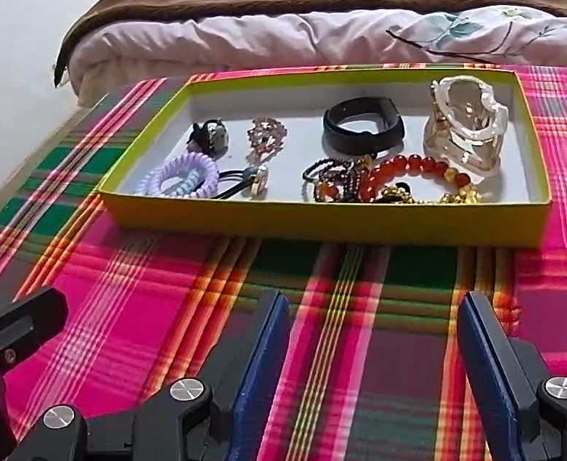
Operator: Pixel 314,393 — depth in mm? Format: JSON
Robot: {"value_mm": 195}
Operator: For my depth test, please say which of pixel 98,7 and pixel 361,2 is the farther object. Format: JSON
Robot: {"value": "pixel 98,7"}
Operator: Report the depth value at pixel 401,221. (Unit: mm) Format: JSON
Robot: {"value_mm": 225}
Operator: Are the camera and pixel 210,340 separated by more than 500 millimeters? Format: JSON
Robot: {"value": false}
Operator: I need to know which is nearer the camera, pixel 509,289 or pixel 103,6. Format: JSON
Robot: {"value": "pixel 509,289"}
